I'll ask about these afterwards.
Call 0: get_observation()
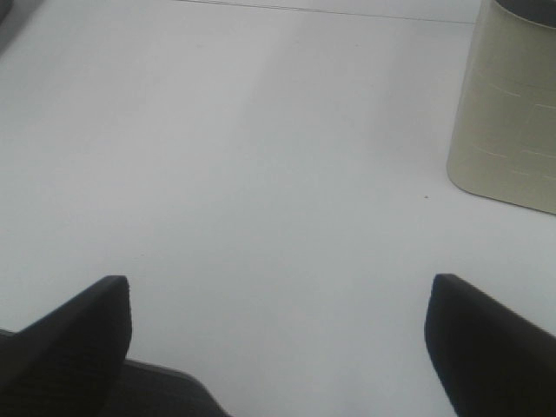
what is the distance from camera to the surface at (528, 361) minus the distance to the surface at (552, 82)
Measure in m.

-0.246

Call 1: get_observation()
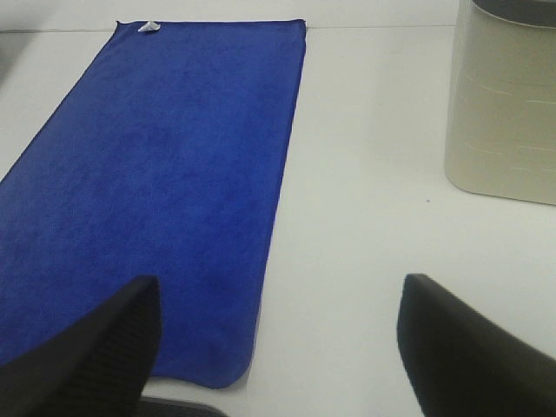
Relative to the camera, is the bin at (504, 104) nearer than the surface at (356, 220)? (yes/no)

Yes

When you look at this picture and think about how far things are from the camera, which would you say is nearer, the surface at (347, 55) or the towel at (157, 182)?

towel at (157, 182)

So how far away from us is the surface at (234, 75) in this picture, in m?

0.627

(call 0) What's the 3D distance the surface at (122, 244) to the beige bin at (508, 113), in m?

0.367

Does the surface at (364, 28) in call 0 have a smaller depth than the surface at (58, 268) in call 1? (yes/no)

No

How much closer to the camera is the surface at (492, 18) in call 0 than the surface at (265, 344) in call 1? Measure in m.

0.052

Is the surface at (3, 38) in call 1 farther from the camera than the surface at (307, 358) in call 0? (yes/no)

Yes

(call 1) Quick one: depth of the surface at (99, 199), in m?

0.494

